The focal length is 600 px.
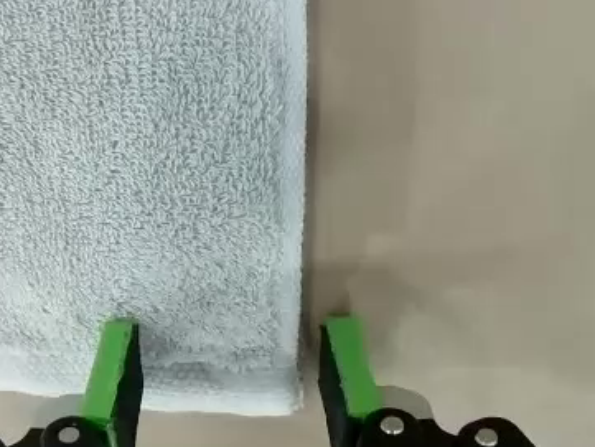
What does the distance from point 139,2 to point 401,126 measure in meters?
0.063

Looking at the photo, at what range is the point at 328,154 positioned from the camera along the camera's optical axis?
0.133 m

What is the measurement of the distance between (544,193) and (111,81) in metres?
0.106

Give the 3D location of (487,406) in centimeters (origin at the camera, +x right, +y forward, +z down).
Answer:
(5.8, 16.9, 5.5)

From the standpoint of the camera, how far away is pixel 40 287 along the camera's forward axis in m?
0.147

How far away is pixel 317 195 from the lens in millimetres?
138

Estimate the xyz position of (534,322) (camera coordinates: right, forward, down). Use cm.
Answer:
(6.6, 15.6, 2.8)

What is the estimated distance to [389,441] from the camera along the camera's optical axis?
0.335ft

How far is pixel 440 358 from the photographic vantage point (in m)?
0.160

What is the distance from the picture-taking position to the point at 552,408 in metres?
0.171

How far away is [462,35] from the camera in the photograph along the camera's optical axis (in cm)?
12.2

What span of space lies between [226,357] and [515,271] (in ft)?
0.260

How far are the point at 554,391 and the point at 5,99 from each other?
0.566 feet

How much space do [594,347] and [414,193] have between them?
7.9 cm

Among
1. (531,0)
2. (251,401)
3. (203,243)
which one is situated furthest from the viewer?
(251,401)

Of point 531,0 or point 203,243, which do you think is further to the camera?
point 203,243

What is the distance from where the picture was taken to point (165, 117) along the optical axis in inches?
5.07

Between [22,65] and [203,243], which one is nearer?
[22,65]

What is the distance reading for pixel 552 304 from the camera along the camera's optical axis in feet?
0.503

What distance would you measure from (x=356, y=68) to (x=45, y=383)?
0.125m

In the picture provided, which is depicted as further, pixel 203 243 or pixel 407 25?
pixel 203 243

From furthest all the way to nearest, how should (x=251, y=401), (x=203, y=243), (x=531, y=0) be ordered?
(x=251, y=401), (x=203, y=243), (x=531, y=0)

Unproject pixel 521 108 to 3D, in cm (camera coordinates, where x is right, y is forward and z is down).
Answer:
(5.2, 12.9, -2.6)
